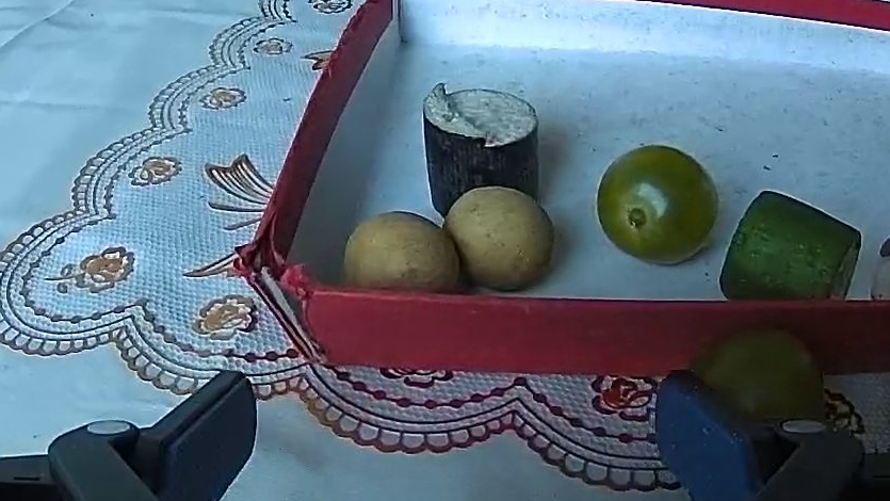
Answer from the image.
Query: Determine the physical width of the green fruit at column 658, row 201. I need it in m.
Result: About 0.034 m, judging by the image.
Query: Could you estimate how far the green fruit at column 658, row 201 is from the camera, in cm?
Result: I'd say 21.1 cm.
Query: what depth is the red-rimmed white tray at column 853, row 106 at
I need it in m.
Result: That's 0.303 m.
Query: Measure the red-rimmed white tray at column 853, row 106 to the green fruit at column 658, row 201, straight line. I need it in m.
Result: 0.150 m or so.
